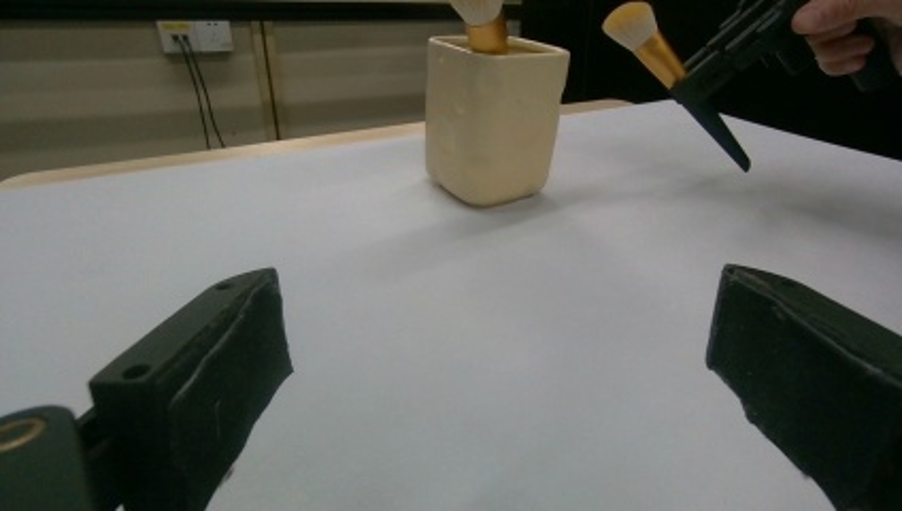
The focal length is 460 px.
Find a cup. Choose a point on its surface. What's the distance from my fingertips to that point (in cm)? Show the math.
Where the fingertips would meet: pixel (490, 286), depth ≈ 11.4 cm
Cup: pixel (492, 92), depth ≈ 29.9 cm
Forward = object depth - fingertip depth = 29.9 - 11.4 = 18.5 cm
Right of the fingertips ≈ 1.7 cm
Down from the fingertips ≈ -11.3 cm
Total distance = √(forward² + right² + down²) = √(18.5² + 1.7² + (-11.3)²) = 21.7 cm
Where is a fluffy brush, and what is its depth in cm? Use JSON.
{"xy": [630, 26], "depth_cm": 33.3}
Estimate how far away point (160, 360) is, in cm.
6.1
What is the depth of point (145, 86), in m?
1.207
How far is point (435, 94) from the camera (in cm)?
33.6
